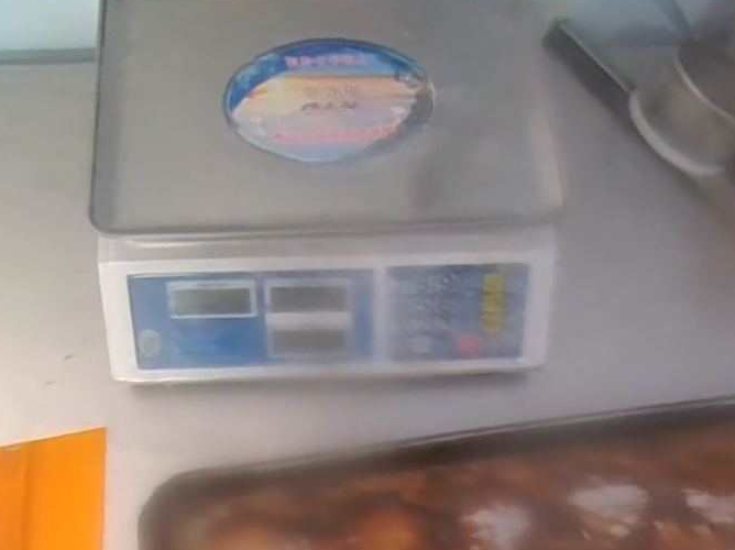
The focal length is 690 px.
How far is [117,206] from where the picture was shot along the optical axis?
0.474 m

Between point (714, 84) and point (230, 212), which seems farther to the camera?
point (714, 84)

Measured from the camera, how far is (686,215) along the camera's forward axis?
657mm

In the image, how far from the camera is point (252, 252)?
50.3 centimetres

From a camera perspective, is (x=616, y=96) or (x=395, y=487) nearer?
(x=395, y=487)

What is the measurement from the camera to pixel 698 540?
536 millimetres

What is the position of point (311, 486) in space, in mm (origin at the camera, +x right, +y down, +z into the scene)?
(-42, 160, 512)

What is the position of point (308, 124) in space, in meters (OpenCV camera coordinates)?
(-0.044, -0.111, 0.520)

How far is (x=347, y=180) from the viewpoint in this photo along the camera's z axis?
50.9 centimetres

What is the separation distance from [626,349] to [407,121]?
34.2 centimetres

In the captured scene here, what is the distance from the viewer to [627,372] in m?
0.706

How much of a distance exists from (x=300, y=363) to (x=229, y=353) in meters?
0.055

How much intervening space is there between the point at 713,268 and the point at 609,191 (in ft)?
0.405

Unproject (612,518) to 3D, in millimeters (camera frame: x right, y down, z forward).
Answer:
(186, 186, 526)

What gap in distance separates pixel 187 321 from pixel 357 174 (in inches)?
6.53

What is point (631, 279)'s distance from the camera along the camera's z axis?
68.2cm

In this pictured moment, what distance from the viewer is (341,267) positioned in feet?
1.654

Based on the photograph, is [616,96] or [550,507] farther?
[616,96]

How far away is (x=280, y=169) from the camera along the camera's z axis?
1.665ft

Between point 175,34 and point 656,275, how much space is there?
1.593 ft

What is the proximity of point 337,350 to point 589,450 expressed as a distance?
0.708 feet
